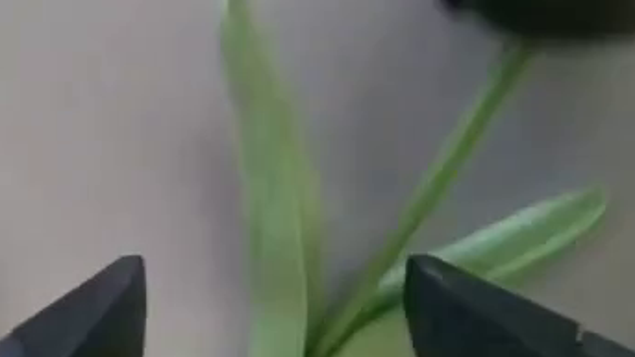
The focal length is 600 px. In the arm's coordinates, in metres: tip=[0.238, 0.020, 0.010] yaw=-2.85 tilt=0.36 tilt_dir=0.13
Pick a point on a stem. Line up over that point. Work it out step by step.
Stem: pixel (337, 328)
Where the gripper would land: (313, 243)
Offset right in the image ≈ 0.006 m
Offset up in the image ≈ -0.018 m
Image right, in the arm's axes = (cos(yaw), sin(yaw)) = (cos(-2.85), sin(-2.85)) = (-0.958, -0.287)
Image up, in the arm's axes = (-sin(yaw), cos(yaw)) = (0.287, -0.958)
Move = offset right × image right + offset up × image up = 0.006 × (-0.958, -0.287) + (-0.018) × (0.287, -0.958) = (-0.011, 0.016) m
Target = tip + move = (0.238, 0.020) + (-0.011, 0.016) = (0.227, 0.036) m
Length of the move = √((-0.011)² + 0.016²) = 0.019 m
Lined up to begin with (within 0.02 m)? 0.019 < 0.02, so yes
